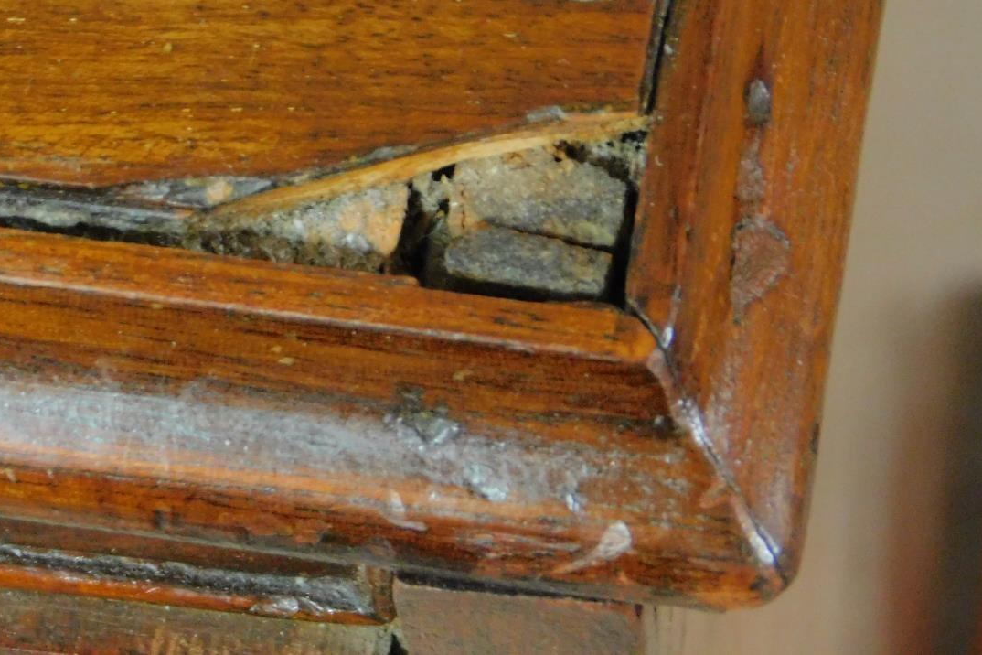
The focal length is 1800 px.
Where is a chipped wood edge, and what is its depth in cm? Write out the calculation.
Pixel: (432, 160)
Opposite edges: (207, 214), (643, 115)
Apparent size = sqrt((643 - 207)**2 + (214 - 115)**2) = 447 px
Real size ~ 6.4 cm
Depth = focal length * real size / apparent size = 1800 * 6.4 / 447 = 25.8 cm
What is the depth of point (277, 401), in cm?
24.8
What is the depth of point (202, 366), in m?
0.248
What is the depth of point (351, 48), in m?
0.259
